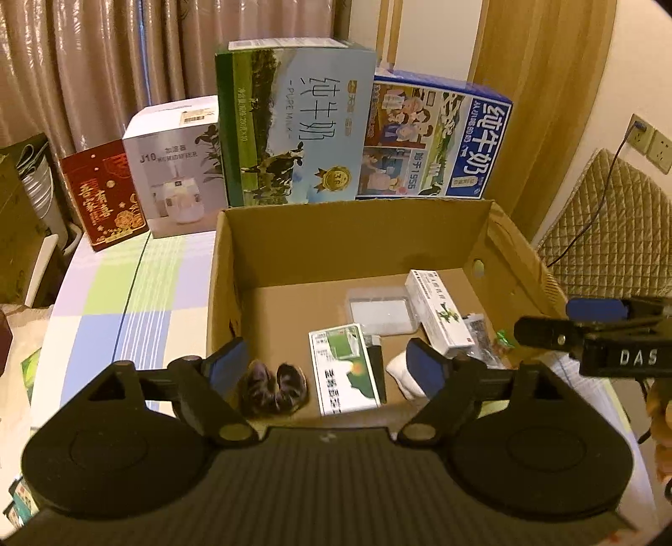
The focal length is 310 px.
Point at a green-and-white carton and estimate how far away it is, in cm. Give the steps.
Position in the image: (346, 370)
Opposite edges: (314, 374), (370, 365)
Apparent size = sqrt((370 - 314)**2 + (374 - 365)**2) = 57 px
Physical size ~ 5.5 cm
Distance = focal length * physical size / apparent size = 310 * 5.5 / 57 = 29.9 cm
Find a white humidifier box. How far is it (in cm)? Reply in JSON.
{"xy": [176, 167], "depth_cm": 36.8}
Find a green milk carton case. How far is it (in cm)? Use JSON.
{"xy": [293, 125], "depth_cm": 37.5}
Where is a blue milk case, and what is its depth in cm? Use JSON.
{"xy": [437, 139], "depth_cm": 47.0}
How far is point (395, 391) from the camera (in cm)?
31.0
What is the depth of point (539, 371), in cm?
7.5
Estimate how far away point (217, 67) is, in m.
0.289
